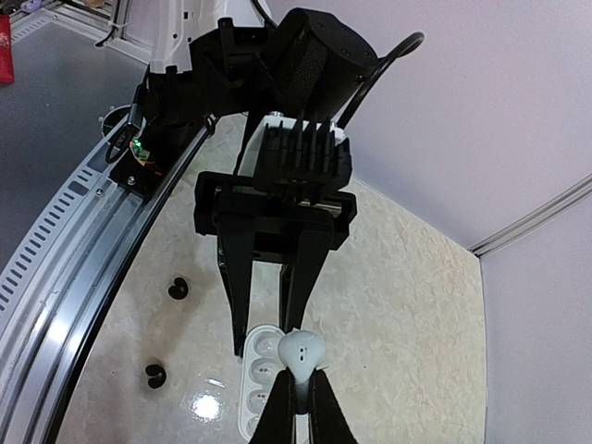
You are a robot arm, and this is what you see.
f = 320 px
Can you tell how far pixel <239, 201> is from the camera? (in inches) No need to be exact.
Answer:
The depth is 7 inches.
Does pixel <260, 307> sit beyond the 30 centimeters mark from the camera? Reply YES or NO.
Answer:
YES.
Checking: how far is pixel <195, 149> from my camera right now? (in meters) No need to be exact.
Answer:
About 0.47 meters from the camera.
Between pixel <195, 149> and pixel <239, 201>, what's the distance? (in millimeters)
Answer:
Estimated: 334 millimeters.
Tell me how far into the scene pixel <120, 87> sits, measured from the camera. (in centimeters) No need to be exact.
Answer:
It's about 45 centimeters away.
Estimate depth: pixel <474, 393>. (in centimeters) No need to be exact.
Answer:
It's about 50 centimeters away.
